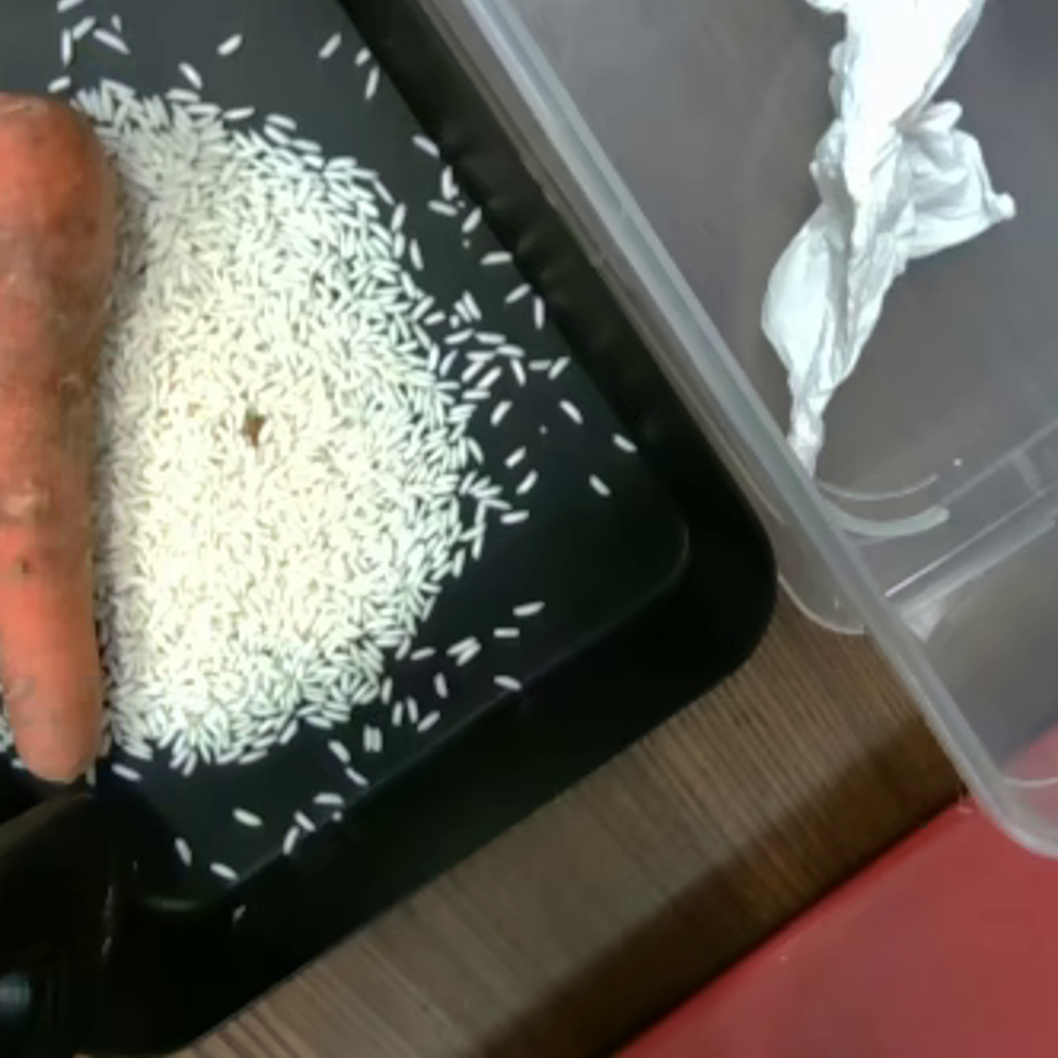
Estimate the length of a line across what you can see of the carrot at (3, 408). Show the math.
Real size: about 12.4 cm
Edges: (3, 94), (3, 699)
Size in pixels = 699 - 94 = 605 px
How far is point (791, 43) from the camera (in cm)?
23.6
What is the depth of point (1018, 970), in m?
0.298
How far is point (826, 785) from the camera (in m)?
0.280
